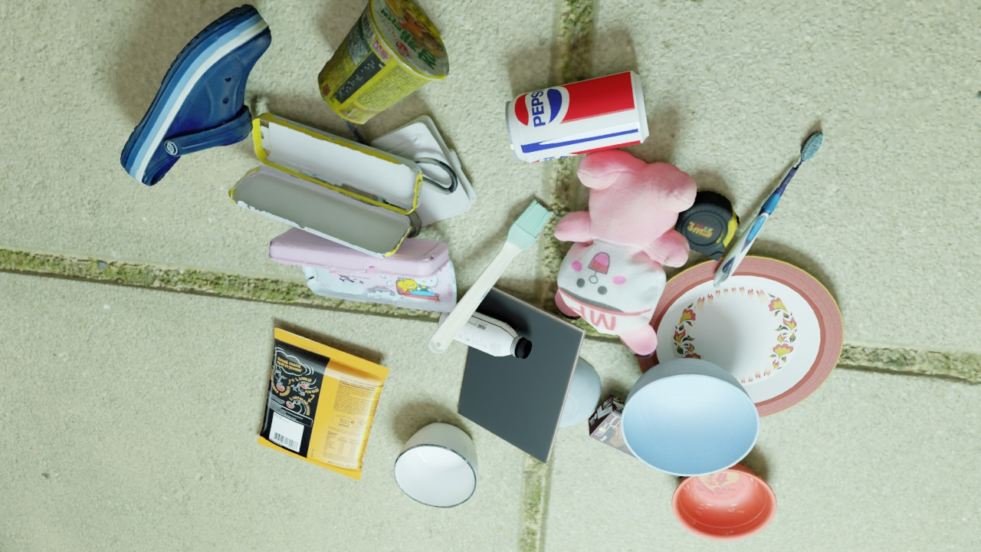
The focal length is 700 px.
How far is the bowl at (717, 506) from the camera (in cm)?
92.5
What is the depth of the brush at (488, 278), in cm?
81.0
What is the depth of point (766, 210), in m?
0.72
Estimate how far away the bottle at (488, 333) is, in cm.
83.9
